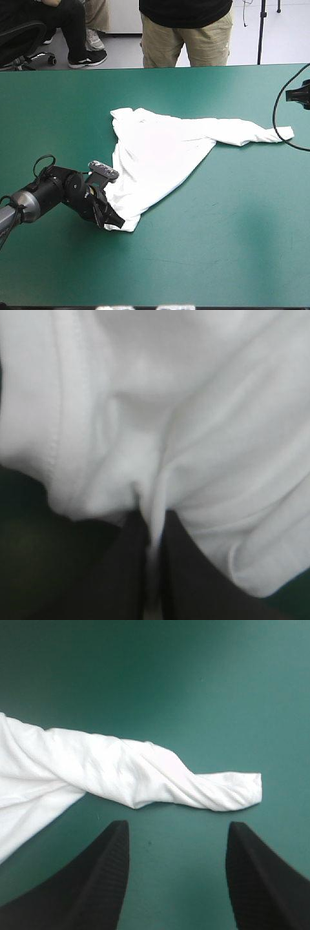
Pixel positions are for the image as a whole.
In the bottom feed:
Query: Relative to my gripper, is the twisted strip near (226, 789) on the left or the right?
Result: right
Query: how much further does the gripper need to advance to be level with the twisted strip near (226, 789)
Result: approx. 24.9 cm
